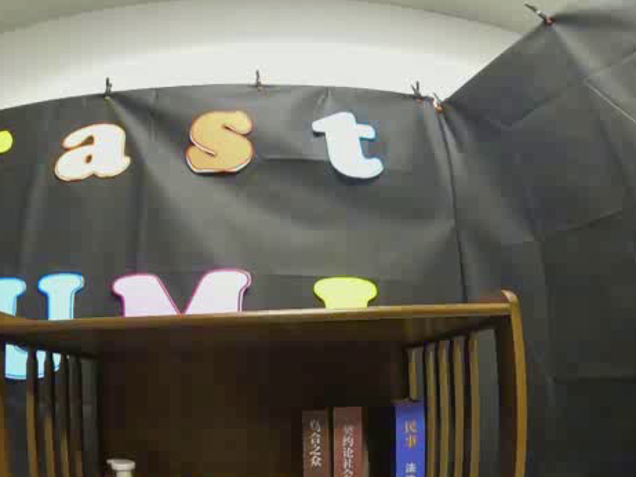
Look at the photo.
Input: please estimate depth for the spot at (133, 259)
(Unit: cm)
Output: around 110.9 centimeters
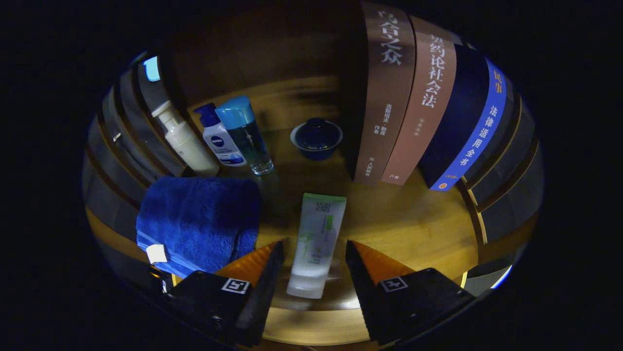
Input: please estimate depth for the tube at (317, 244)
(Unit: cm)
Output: around 15.5 centimeters
